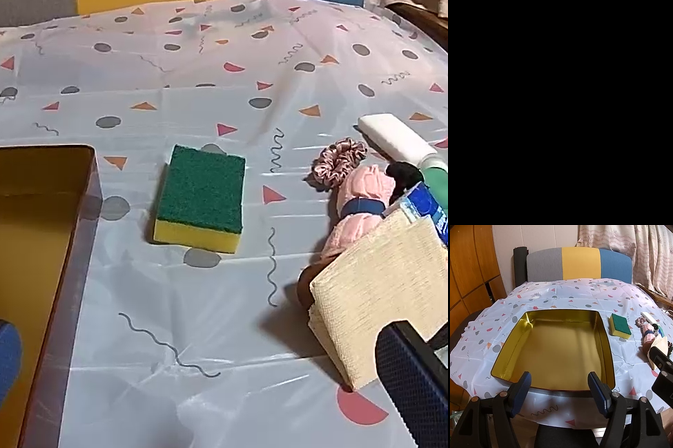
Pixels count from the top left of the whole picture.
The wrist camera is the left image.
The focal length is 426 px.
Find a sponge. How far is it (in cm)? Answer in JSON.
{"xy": [200, 198], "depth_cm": 35.2}
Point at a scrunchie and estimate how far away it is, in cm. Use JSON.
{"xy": [339, 159], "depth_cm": 43.3}
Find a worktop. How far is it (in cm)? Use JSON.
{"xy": [201, 407], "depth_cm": 23.5}
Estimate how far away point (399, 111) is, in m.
0.546
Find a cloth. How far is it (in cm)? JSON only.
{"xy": [388, 283], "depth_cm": 24.9}
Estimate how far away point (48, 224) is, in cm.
36.2
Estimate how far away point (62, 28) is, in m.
0.821
